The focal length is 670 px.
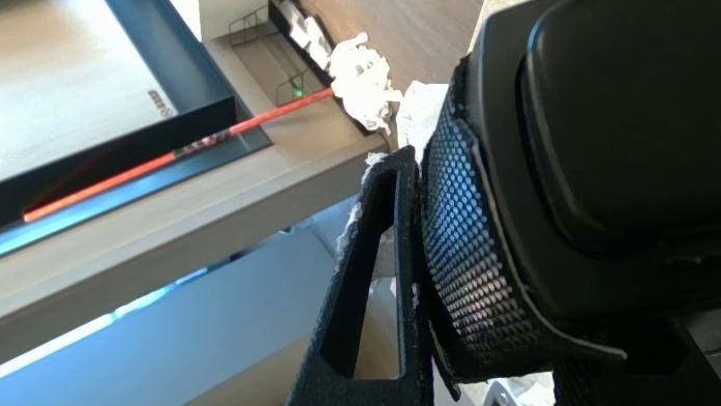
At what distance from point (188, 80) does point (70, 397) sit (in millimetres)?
1564

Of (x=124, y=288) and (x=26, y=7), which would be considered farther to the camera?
(x=26, y=7)

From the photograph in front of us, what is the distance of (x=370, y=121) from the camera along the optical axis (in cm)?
257.7

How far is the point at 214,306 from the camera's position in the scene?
3.512 m

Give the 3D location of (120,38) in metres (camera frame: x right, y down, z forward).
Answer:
(-0.964, -0.665, 2.774)

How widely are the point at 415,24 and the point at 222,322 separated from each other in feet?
6.434

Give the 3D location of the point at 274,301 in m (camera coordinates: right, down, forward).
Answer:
(-0.448, 0.520, 3.585)

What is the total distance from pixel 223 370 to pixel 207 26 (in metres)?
1.637

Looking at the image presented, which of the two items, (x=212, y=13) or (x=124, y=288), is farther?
(x=212, y=13)

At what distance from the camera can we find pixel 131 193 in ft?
7.851

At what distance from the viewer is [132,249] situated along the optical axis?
7.391 ft

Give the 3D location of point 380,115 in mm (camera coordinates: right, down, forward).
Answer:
(78, -335, 2543)

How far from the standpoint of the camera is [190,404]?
3.227 metres

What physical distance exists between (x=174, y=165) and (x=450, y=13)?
1157 mm

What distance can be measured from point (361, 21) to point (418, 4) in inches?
15.45

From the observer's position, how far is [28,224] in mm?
2367

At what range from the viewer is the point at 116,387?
3193 mm

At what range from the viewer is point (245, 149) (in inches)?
100.80

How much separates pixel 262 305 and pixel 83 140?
140.8cm

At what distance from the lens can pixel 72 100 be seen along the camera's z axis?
2.559 meters
